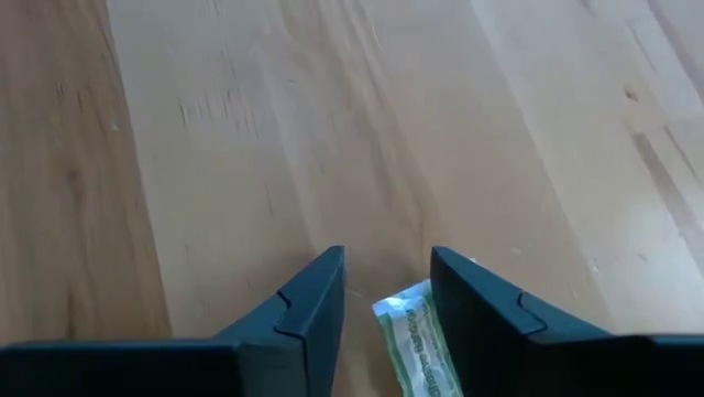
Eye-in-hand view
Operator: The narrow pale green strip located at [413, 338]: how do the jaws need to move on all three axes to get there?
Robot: 4 mm to the right, then 14 mm down, then 18 mm back
